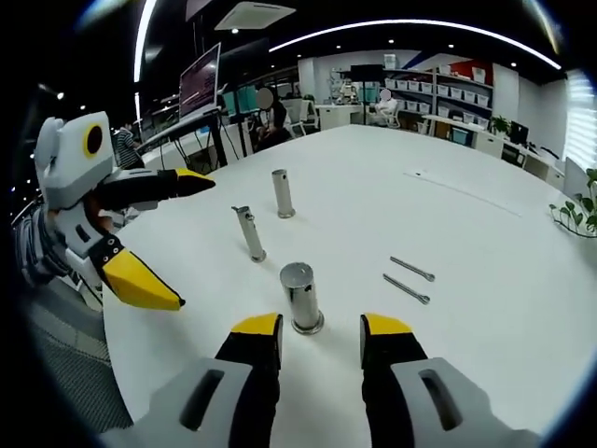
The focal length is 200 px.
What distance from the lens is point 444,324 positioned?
0.409 feet

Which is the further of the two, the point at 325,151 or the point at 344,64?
the point at 344,64

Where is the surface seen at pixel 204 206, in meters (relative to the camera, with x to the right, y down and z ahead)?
(-0.194, -0.040, 0.326)

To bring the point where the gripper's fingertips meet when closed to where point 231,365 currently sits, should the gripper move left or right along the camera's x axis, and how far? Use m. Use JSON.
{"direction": "left", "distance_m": 0.034}

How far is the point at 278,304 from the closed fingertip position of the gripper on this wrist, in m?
0.05

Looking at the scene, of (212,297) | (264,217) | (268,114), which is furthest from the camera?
(268,114)

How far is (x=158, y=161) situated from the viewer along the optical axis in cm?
130.4

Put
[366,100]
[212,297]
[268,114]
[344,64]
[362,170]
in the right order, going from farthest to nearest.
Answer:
[344,64] > [366,100] > [268,114] > [362,170] > [212,297]

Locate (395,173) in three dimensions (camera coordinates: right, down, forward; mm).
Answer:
(176, -115, 374)

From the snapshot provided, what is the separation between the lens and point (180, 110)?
599 millimetres

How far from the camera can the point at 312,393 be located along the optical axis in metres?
0.10

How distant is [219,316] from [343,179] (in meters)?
0.30

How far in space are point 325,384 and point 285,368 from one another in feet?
0.10

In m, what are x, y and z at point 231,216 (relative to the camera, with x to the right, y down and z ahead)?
(-0.121, -0.019, 0.289)

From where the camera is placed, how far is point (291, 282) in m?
0.10

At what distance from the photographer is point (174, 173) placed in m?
0.16

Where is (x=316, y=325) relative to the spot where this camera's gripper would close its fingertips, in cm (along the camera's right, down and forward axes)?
(0.1, 1.2, 1.4)

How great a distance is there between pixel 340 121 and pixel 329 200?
337.8 centimetres

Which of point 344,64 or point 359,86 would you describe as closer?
point 359,86

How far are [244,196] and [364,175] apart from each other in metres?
0.23

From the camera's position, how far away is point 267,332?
8.3cm

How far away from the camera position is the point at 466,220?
0.751ft

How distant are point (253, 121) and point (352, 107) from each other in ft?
6.58

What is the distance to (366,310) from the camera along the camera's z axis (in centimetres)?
15.0

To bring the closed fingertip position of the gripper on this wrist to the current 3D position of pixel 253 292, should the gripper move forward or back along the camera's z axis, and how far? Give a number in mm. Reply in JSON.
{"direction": "forward", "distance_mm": 49}

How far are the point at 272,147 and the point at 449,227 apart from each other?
57.2cm

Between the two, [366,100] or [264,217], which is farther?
[366,100]
